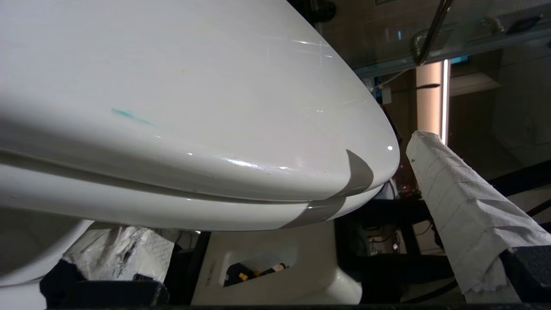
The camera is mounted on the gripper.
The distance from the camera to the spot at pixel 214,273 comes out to 43.6 cm.
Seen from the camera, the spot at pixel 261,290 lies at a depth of 36.8 cm.
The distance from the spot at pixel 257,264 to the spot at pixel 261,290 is 7.9 cm.
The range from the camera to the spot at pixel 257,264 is 44.6 cm.
